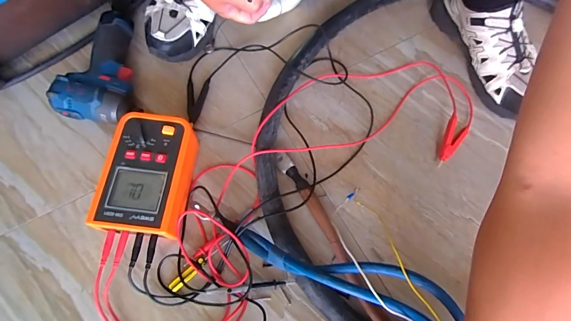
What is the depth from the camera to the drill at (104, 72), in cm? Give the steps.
Edge pixels: (109, 10), (109, 123)
Actual span across the line of sight ≈ 17.6 cm
Span in pixels = 123 - 10 = 113 px
Focal length ≈ 330 px
Distance from the camera = focal length * actual span / span in pixels = 330 * 17.6 / 113 = 51.4 cm
